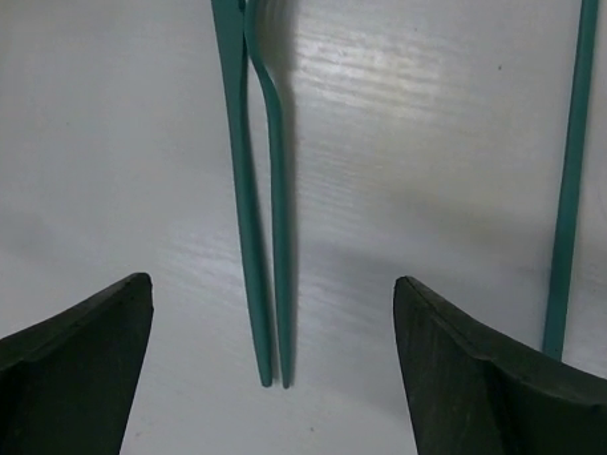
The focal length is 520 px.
Input: Which side of the straight teal handle at [581, 87], right or left in the image, would need padding to protect it from a sideways knock against the teal utensil handle at [280, 200]?
Output: Left.
Input: If objects in the photo were listed from top to bottom, which of the straight teal handle at [581, 87] or the teal utensil handle at [280, 200] would come later?
Output: The teal utensil handle.
Input: From the viewpoint of someone facing the lens, which side is the straight teal handle at [581, 87] on when compared to the teal utensil handle at [280, 200], right or left?
Output: Left.
